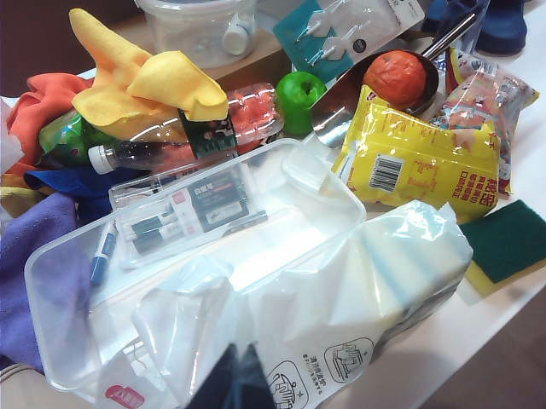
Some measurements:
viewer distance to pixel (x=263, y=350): 0.276 m
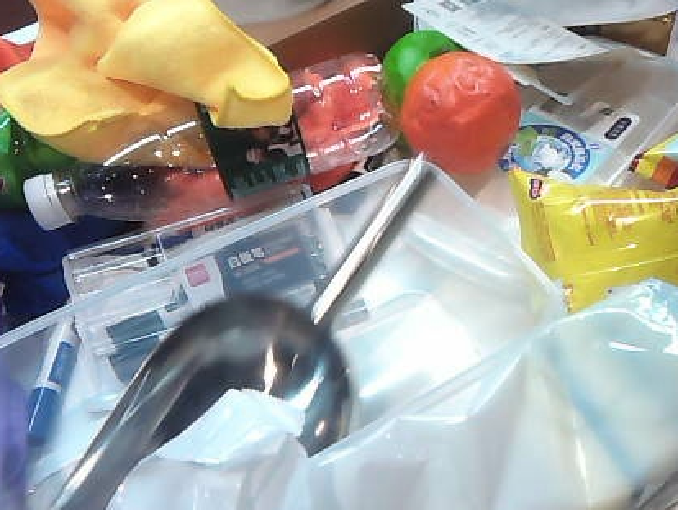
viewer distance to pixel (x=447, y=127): 0.442 m
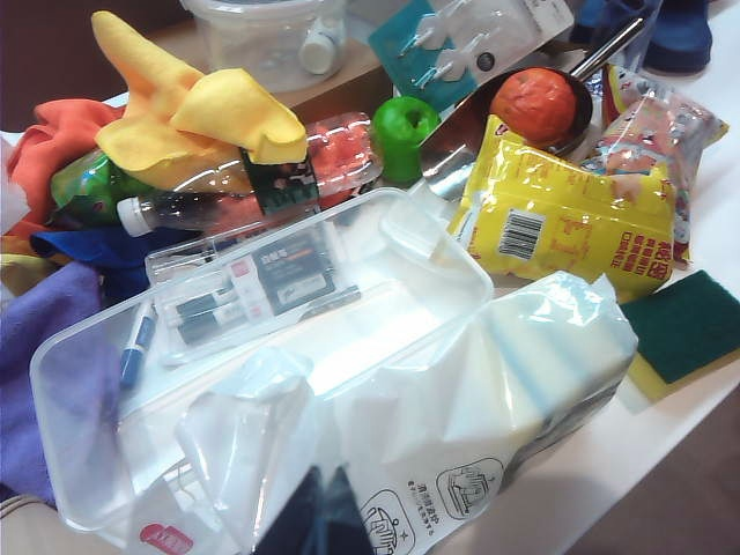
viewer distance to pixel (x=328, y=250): 0.486 m
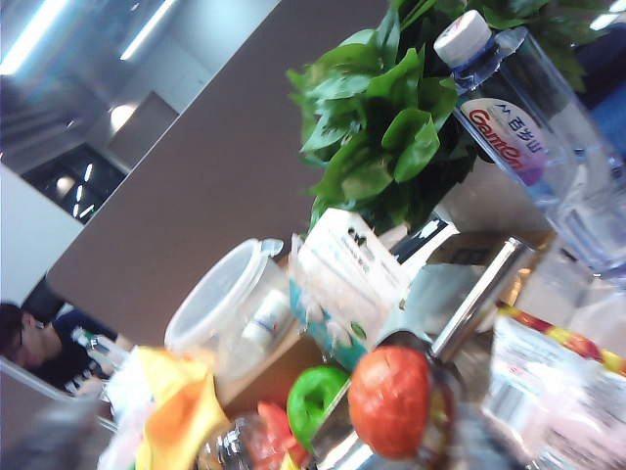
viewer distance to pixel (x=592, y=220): 0.308 m
